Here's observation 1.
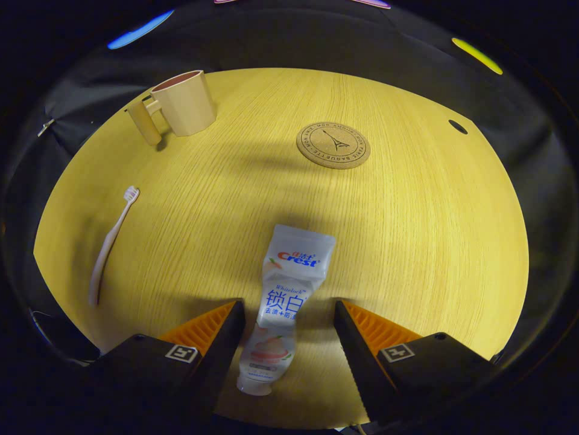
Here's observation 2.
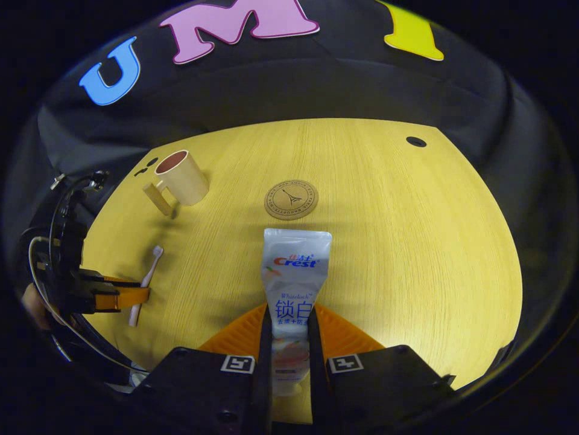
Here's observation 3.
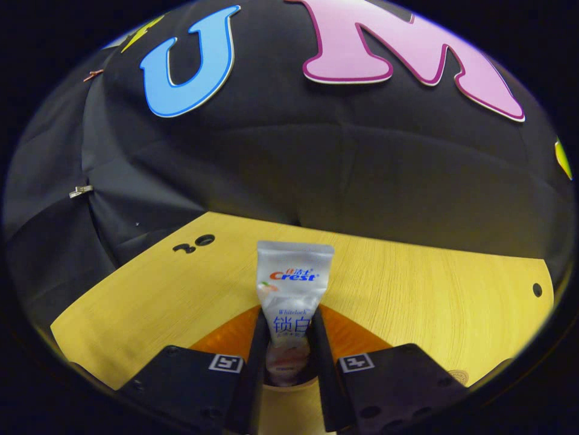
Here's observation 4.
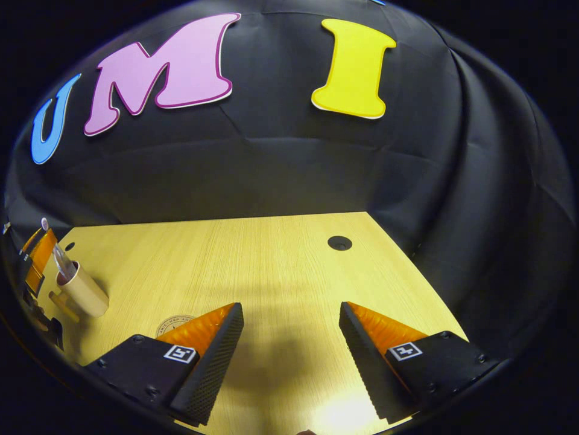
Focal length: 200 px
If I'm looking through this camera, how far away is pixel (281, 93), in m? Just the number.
0.293

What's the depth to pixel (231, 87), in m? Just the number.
0.263

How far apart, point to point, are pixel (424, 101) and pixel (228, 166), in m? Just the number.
0.521

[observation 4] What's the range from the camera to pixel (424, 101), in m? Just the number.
0.315

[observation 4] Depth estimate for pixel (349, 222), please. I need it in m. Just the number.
0.478

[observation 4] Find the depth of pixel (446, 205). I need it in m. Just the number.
0.437

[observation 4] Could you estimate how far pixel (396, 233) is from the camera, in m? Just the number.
0.580

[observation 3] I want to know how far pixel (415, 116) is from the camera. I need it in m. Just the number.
0.186

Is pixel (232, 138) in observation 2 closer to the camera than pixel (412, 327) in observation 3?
no

